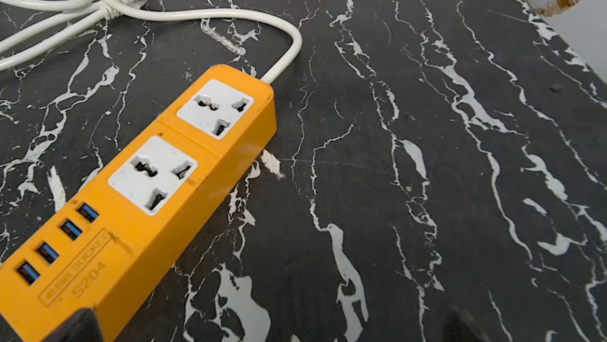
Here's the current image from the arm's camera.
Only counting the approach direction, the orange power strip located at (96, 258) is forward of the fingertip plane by 4.9 cm.
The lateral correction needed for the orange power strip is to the left.
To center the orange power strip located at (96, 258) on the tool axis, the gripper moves 7.7 cm left and 2.9 cm down.
